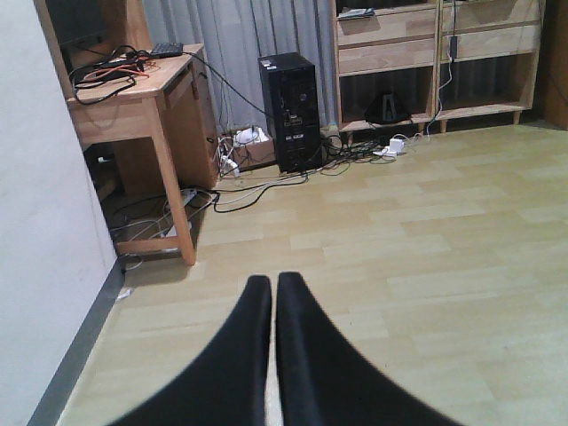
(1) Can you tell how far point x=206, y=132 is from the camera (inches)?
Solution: Around 95 in.
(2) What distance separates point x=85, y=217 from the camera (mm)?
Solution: The camera is 1496 mm from point x=85, y=217.
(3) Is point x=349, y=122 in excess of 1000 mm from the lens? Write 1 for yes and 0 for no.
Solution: 1
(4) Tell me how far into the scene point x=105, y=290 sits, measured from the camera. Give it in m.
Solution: The camera is 1.58 m from point x=105, y=290.
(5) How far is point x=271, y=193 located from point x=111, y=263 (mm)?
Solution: roughly 936 mm
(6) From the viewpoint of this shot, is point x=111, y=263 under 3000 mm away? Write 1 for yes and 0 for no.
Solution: 1
